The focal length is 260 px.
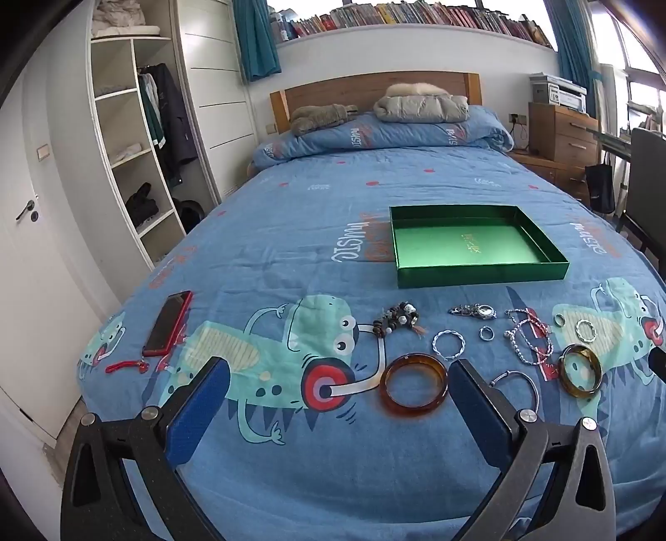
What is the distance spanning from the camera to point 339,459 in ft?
0.68

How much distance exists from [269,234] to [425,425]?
51.9 cm

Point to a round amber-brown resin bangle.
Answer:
(413, 384)

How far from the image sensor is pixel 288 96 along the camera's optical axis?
60.19 inches

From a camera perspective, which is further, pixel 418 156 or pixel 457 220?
pixel 418 156

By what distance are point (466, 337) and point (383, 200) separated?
1.470 feet

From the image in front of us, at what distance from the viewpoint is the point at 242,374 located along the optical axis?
30.0cm

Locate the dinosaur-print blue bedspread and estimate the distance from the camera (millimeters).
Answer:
(291, 233), 565 millimeters

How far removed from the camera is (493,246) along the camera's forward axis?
15.68 inches

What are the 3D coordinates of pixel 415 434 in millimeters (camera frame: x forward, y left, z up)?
(211, -75, -147)

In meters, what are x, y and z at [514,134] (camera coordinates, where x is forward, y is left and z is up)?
(1.382, -1.359, 1.156)

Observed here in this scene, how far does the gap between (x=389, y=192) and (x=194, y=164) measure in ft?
4.29

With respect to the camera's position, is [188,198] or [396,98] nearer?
[396,98]

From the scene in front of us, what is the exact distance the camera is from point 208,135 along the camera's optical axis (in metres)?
1.24

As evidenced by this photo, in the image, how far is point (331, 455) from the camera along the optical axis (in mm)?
213

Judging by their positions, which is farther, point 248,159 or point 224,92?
point 248,159

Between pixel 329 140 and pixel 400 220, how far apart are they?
3.410 ft

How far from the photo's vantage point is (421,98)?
3.668 ft

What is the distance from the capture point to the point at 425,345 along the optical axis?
28.8 cm
